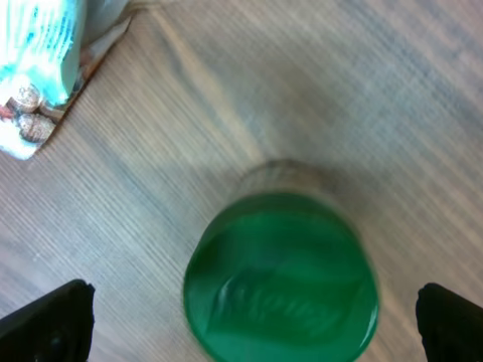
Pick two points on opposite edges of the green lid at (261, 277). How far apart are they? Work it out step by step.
Real span ≈ 5.9 cm
Edge pixels: (185, 277), (372, 277)
Apparent span = 372 − 185 = 187 px
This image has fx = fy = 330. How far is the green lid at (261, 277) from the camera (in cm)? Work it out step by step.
Distance = focal length × real span / apparent span = 330 × 5.9 / 187 = 10.4 cm
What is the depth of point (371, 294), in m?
0.100
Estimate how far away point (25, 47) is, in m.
0.128
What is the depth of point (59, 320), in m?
0.080
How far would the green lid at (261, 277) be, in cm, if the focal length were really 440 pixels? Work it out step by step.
Distance = focal length × real span / apparent span = 440 × 5.9 / 187 = 13.9 cm
